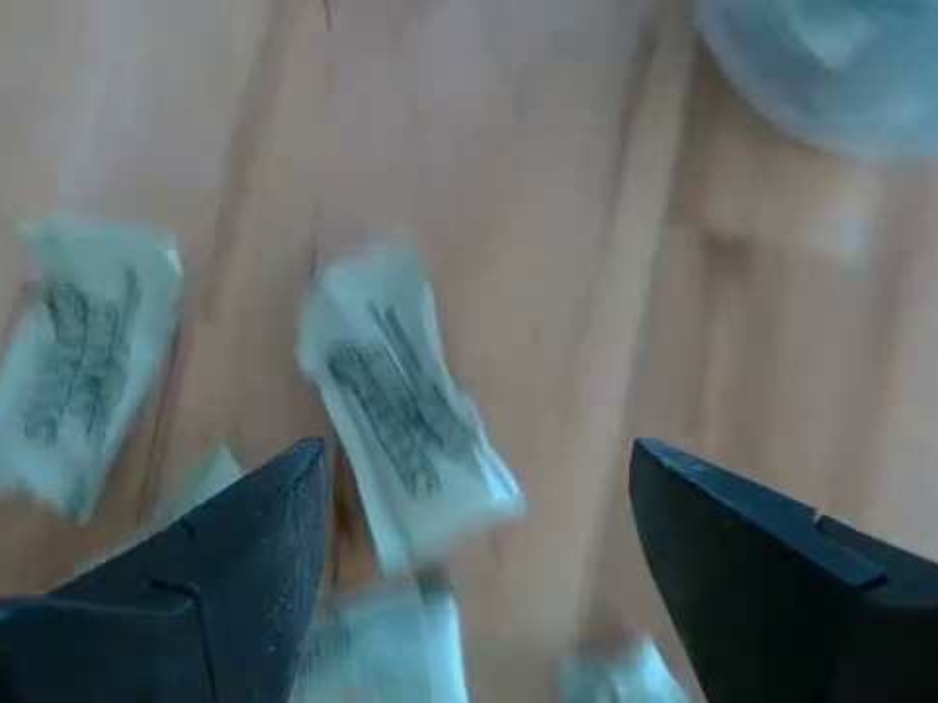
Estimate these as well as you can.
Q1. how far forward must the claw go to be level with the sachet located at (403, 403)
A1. About 21 mm along the axis.

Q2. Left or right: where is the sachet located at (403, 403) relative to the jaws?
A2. Going by the photo, left.

